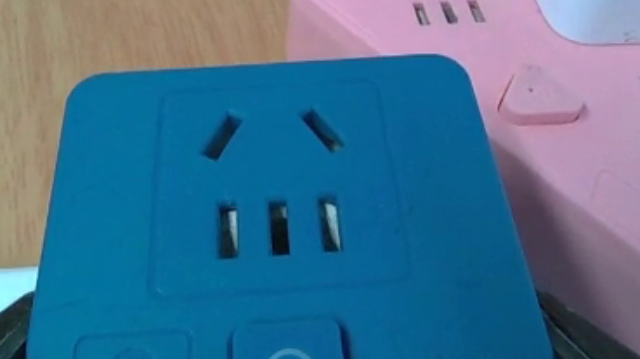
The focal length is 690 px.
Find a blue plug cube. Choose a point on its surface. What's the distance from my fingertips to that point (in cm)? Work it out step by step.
Where the fingertips would meet: at (289, 332), depth ≈ 9.5 cm
Blue plug cube: at (290, 271), depth ≈ 8.1 cm
Forward = object depth − fingertip depth = 8.1 − 9.5 = -1.4 cm
Right of the fingertips ≈ 0.0 cm
Down from the fingertips ≈ -1.2 cm
Total distance = √(forward² + right² + down²) = √((-1.4)² + 0.0² + (-1.2)²) = 1.8 cm
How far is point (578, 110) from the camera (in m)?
0.132
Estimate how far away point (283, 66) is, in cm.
10.1
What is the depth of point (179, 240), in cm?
8.3
